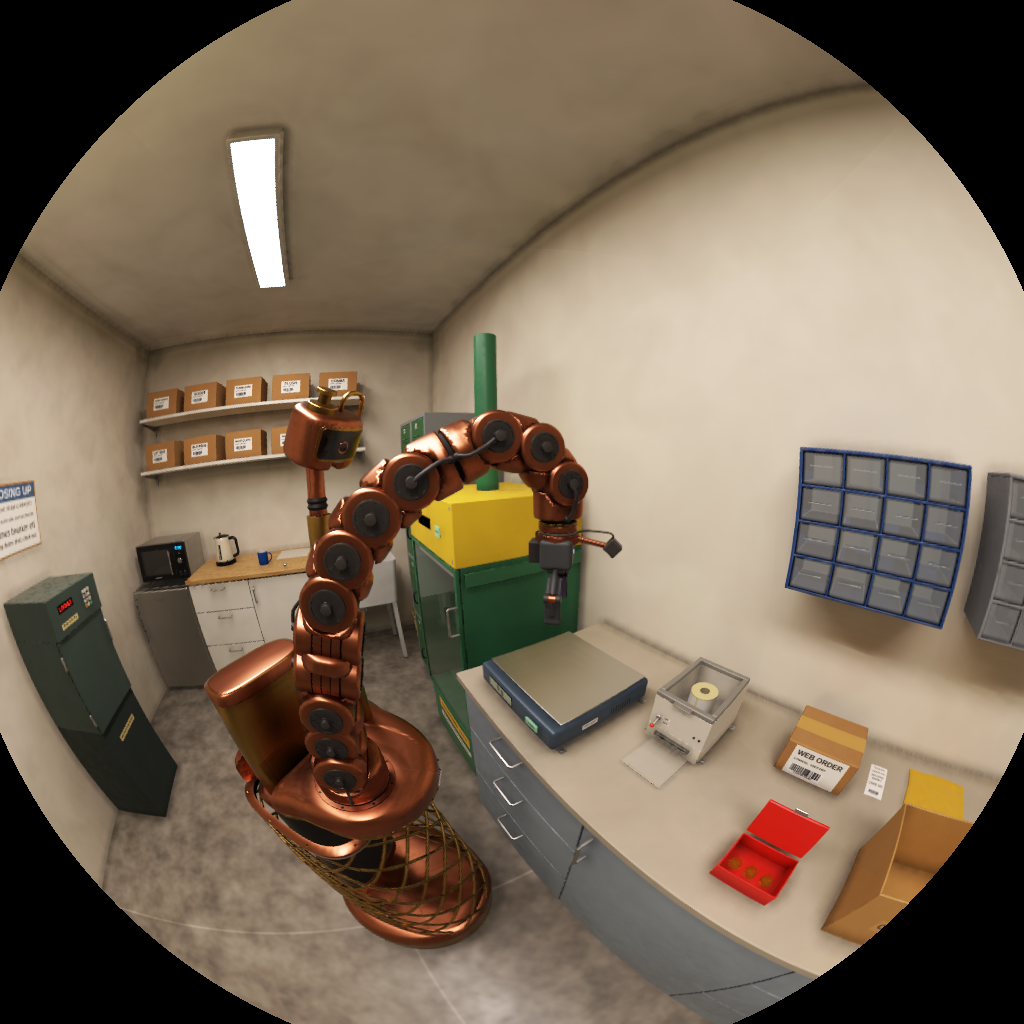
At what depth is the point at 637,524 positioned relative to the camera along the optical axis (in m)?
1.11

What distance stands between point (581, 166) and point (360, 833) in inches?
81.69

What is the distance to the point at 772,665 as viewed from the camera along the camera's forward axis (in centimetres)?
67.4

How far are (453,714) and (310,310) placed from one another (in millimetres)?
2782

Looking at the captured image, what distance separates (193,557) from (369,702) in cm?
227.2

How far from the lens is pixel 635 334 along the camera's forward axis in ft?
3.25

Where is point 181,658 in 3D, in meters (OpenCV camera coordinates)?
(-2.459, 1.090, 1.452)

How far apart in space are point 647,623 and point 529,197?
5.980 feet

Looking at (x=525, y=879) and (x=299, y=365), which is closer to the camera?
(x=525, y=879)

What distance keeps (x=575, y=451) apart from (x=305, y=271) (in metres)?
1.87

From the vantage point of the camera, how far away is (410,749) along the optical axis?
0.60 meters

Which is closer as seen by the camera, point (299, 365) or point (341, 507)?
point (341, 507)

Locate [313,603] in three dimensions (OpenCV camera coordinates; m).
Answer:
(-0.265, 0.122, 0.383)

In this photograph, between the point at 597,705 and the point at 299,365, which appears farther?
the point at 299,365

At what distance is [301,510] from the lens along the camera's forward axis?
2413 mm

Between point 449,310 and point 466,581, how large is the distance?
218.6cm

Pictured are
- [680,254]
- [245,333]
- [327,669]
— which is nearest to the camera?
[327,669]

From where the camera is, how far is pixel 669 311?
2.799 feet

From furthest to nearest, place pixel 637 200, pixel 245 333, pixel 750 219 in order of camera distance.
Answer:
pixel 245 333
pixel 637 200
pixel 750 219

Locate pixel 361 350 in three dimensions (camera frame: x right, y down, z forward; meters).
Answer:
(-1.296, -1.391, 2.466)

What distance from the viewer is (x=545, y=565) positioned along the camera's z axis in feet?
1.72

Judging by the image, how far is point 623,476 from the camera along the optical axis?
1139 mm

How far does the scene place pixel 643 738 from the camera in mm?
652
